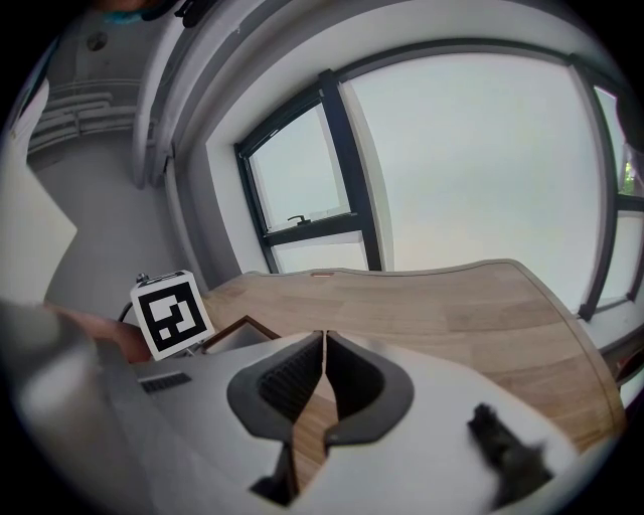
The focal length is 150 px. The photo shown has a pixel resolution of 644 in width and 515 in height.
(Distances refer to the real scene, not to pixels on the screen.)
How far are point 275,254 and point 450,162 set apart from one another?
1376 mm

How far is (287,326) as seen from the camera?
34.6cm

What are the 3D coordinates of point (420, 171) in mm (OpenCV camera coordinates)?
(462, -422, 626)

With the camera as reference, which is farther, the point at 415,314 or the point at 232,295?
the point at 232,295

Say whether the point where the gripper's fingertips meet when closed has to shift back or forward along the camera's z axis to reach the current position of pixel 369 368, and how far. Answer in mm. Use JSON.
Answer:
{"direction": "back", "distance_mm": 43}

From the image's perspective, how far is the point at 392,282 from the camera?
0.413 m

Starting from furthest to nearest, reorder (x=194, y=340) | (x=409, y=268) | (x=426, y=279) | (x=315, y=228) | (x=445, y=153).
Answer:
(x=315, y=228) → (x=409, y=268) → (x=445, y=153) → (x=426, y=279) → (x=194, y=340)

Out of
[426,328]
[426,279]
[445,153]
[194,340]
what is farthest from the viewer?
[445,153]

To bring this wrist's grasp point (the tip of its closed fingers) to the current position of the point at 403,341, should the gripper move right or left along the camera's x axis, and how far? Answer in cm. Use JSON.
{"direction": "right", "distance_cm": 13.7}

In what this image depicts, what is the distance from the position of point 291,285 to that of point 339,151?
696 mm

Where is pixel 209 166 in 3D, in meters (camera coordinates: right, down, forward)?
(-0.869, -0.674, 0.874)

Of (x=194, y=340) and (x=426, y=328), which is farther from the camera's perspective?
(x=426, y=328)

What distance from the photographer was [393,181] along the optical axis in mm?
709

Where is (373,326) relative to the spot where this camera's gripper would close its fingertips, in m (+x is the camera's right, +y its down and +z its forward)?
(0.101, 0.085, 0.173)

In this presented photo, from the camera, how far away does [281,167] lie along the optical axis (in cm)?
98.2

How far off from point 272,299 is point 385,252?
0.643m

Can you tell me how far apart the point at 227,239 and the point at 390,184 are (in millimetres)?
1158

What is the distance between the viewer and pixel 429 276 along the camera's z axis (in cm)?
38.2

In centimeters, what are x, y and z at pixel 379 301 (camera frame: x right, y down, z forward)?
(12.9, 10.8, 35.1)

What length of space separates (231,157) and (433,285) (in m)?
1.543

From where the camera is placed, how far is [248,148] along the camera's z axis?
3.245 feet

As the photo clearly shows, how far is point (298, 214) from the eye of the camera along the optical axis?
1071 mm

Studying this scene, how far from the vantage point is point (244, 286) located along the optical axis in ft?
2.406

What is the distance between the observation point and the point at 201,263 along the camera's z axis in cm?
132.4

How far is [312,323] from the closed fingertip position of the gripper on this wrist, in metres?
0.254

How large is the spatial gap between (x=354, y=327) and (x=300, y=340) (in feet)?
0.765

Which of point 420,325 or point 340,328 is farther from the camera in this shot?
point 340,328
